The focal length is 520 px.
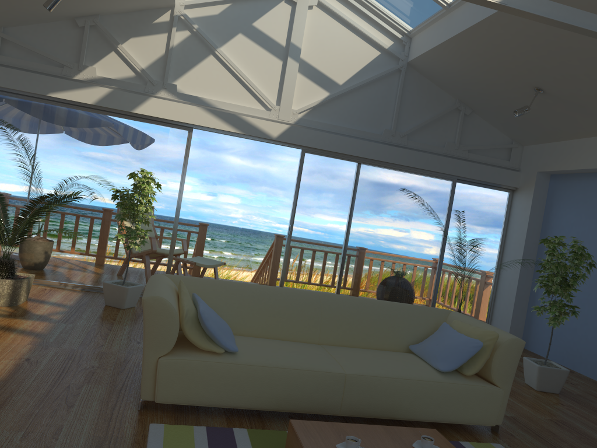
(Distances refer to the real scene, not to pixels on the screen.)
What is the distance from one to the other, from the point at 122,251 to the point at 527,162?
5.10 m

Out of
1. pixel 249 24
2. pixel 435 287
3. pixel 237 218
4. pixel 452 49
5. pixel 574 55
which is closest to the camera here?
pixel 574 55

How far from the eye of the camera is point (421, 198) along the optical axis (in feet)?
21.4

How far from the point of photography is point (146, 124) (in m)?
5.75

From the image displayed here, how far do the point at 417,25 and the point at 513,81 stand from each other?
1357 mm

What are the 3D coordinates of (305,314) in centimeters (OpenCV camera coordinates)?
(5, 64, 367)

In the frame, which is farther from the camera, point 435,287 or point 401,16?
point 435,287

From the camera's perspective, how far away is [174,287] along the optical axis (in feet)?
11.0

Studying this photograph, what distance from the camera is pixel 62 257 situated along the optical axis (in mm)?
5637

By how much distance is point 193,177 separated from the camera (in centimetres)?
1227

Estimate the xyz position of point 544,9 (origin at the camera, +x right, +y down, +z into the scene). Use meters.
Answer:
(1.08, -0.94, 2.27)

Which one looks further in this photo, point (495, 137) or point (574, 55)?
point (495, 137)

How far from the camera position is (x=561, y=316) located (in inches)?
180

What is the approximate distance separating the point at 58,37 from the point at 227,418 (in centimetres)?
452

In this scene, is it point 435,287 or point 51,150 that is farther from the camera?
point 435,287

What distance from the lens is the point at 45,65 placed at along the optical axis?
5.42m

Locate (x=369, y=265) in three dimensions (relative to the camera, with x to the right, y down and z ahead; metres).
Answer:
(0.88, 0.51, 6.40)

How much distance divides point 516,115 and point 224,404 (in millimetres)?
4251

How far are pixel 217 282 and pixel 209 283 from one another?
0.06 metres

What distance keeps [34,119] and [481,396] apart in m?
5.05

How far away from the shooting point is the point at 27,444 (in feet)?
7.60

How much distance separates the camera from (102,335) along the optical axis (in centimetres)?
412

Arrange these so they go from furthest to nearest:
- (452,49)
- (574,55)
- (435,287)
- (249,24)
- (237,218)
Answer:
(237,218) > (435,287) > (249,24) > (452,49) > (574,55)
